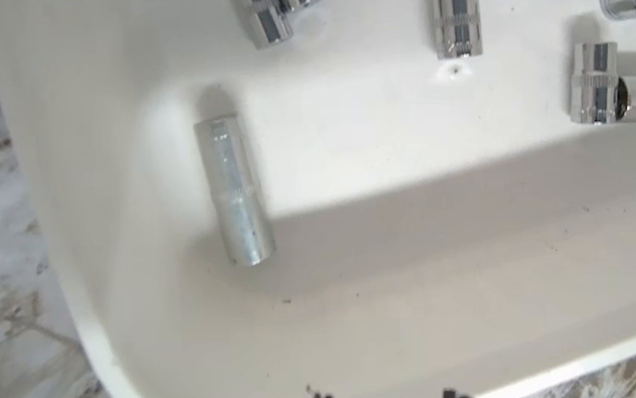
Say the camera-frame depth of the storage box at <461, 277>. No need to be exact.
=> 20 cm.
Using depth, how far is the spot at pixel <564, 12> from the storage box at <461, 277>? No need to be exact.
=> 10 cm.
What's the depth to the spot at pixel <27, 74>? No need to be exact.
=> 12 cm.
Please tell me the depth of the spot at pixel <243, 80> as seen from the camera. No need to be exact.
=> 18 cm.
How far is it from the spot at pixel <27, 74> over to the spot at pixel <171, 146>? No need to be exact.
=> 6 cm.
